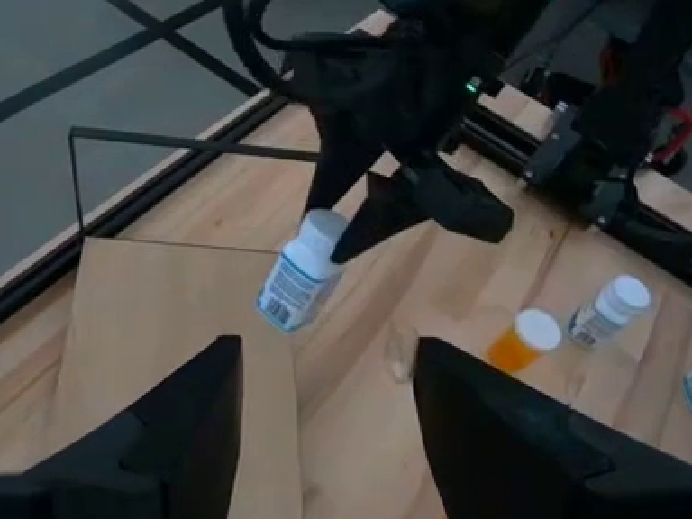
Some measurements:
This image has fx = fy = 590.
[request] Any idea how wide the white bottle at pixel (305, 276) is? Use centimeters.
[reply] 4.7
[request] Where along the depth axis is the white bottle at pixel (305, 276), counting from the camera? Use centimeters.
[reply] 40.4
